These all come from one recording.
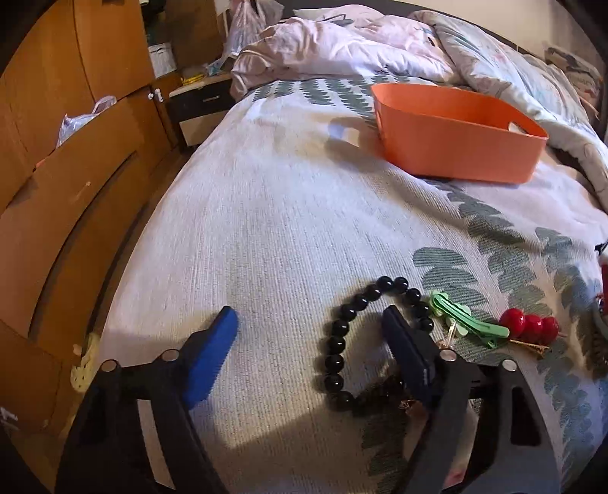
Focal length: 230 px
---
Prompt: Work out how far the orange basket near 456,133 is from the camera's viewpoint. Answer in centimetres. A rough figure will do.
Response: About 15 cm.

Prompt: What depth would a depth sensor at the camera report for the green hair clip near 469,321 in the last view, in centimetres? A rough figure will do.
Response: Roughly 10 cm from the viewpoint.

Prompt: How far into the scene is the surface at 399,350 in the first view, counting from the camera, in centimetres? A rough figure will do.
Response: Maybe 8 cm.

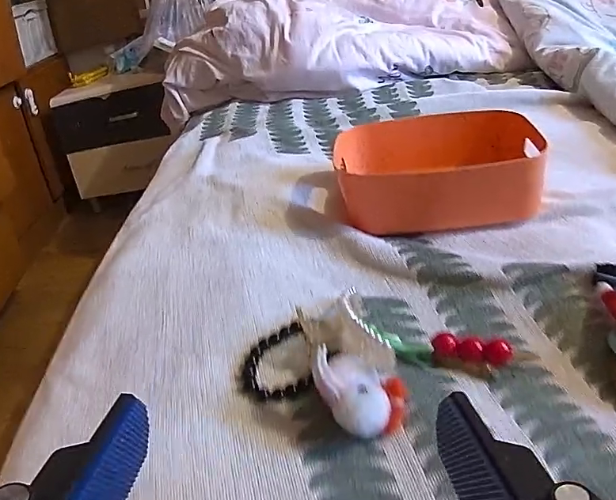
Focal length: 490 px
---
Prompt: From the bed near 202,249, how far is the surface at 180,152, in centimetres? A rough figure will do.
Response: They're about 38 cm apart.

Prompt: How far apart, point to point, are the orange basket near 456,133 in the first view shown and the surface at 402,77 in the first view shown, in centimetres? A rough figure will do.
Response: ~49 cm

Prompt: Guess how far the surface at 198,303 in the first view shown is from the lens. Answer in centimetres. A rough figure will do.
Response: Somewhere near 12 cm.

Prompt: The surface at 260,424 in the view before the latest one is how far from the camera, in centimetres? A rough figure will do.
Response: I'd say 8 cm.

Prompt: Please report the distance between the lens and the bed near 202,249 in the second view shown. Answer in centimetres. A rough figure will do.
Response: The depth is 44 cm.

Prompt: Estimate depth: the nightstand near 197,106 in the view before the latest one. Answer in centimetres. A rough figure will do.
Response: That's 99 cm.

